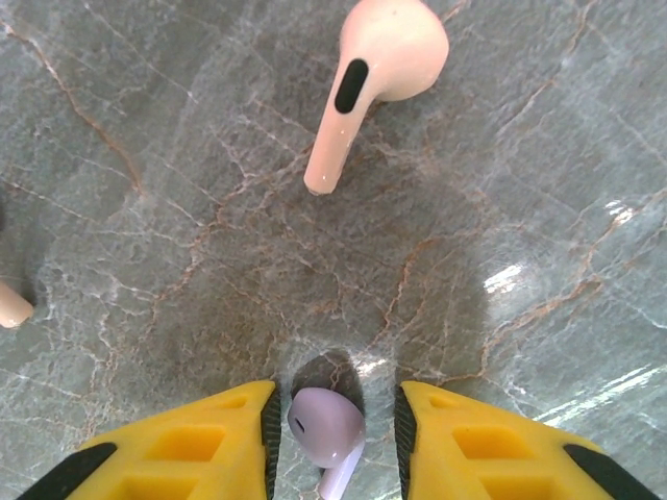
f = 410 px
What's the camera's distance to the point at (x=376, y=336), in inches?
3 in
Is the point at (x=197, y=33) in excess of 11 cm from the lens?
No
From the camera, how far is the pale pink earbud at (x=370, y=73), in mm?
58 mm
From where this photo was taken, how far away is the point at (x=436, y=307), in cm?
8 cm
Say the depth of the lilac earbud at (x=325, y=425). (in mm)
85 mm
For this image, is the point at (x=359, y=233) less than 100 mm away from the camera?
Yes
